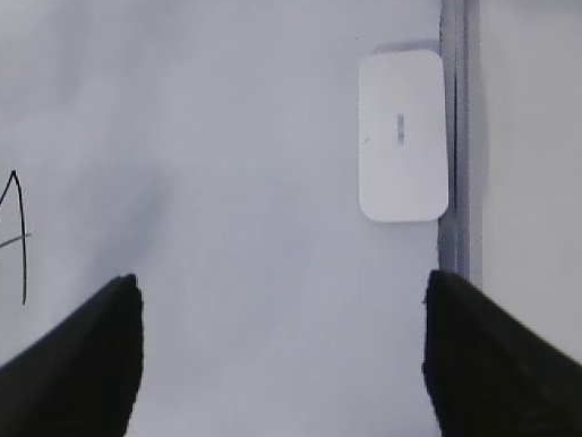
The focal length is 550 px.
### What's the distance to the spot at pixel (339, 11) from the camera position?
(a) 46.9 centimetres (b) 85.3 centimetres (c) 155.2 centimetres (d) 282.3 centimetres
a

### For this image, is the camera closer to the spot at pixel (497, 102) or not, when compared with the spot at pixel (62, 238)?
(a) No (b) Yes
b

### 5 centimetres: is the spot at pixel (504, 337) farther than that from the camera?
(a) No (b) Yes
b

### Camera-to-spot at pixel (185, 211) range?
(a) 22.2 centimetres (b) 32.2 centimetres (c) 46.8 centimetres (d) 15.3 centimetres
c

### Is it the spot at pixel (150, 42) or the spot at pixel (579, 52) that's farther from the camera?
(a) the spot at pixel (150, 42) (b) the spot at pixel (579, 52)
a

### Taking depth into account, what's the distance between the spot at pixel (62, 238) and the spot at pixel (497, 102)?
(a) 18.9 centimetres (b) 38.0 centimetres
b

